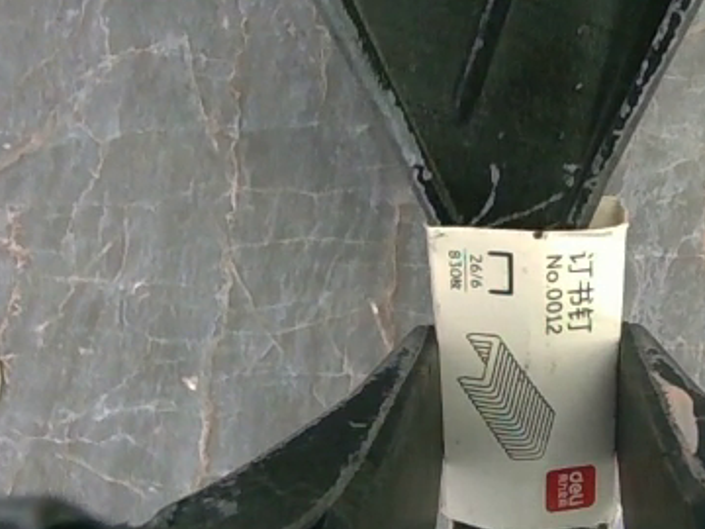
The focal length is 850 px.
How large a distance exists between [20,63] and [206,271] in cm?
8.7

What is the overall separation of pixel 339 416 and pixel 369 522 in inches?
1.08

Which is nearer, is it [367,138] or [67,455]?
[367,138]

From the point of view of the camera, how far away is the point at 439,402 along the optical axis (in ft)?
0.43

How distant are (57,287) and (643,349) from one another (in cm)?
19.2

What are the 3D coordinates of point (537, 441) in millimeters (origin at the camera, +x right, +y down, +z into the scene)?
(30, 29, 135)

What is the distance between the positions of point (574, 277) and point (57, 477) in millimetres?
188

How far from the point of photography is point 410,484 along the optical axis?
101 millimetres

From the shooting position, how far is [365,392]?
0.11 metres

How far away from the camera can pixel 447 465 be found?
0.14 metres

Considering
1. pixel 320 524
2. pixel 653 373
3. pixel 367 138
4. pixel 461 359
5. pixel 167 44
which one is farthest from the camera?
pixel 167 44

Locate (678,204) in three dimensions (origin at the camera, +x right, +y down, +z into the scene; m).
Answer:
(0.085, -0.016, 0.210)

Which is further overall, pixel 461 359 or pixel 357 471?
pixel 461 359

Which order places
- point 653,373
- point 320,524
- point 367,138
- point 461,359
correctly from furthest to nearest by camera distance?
point 367,138, point 461,359, point 653,373, point 320,524

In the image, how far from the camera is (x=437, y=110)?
124mm

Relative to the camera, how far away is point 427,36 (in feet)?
0.39

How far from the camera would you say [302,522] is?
7.1 cm

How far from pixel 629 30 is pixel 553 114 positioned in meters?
0.02

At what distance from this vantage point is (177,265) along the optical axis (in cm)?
25.5

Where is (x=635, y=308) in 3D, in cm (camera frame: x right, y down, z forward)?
(7.4, 1.2, 21.2)

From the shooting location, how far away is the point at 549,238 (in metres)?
0.12

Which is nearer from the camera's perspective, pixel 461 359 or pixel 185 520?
pixel 185 520
